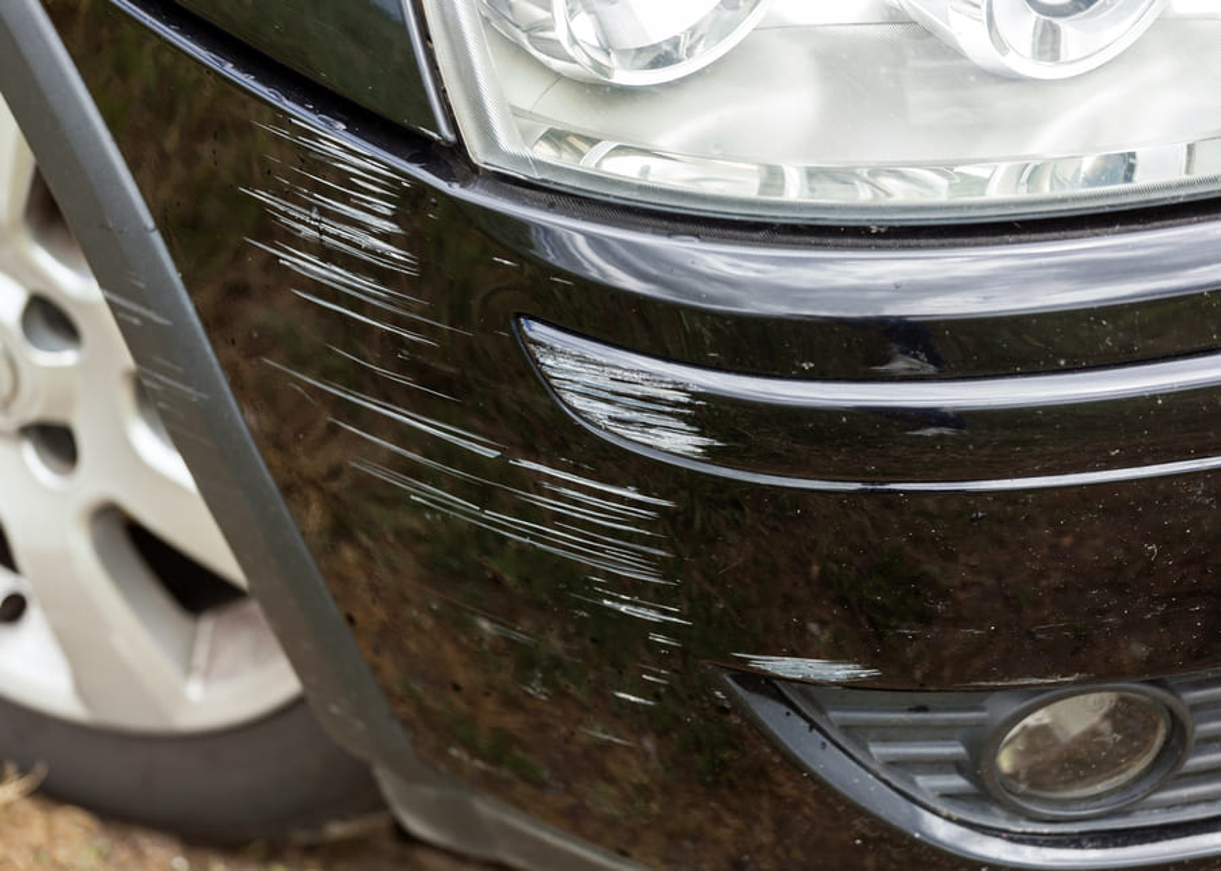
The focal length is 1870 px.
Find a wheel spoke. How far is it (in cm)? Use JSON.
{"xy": [171, 504], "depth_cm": 109.9}
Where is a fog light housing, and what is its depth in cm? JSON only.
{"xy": [1086, 752], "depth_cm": 93.0}
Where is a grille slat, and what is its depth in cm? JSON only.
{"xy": [908, 718], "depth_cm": 91.3}
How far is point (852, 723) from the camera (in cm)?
91.7
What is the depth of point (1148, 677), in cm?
88.1
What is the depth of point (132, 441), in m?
1.079
